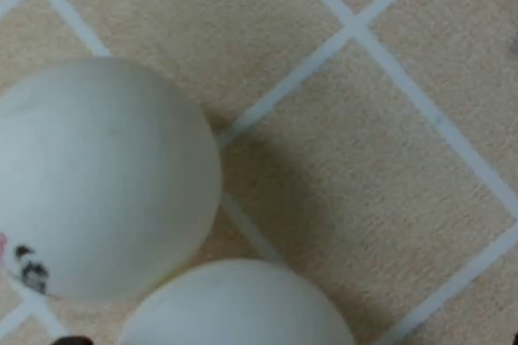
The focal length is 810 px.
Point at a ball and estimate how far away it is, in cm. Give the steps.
Pixel: (94, 155)
Endpoints: (40, 71), (149, 289)
Size in the image = √((149 − 40)² + (289 − 71)²) = 244 px
Actual size ≈ 3.7 cm
Depth = focal length × actual size / size in the image = 810 × 3.7 / 244 = 12.3 cm
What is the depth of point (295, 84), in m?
0.152
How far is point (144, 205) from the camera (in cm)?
11.8
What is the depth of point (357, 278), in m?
0.149
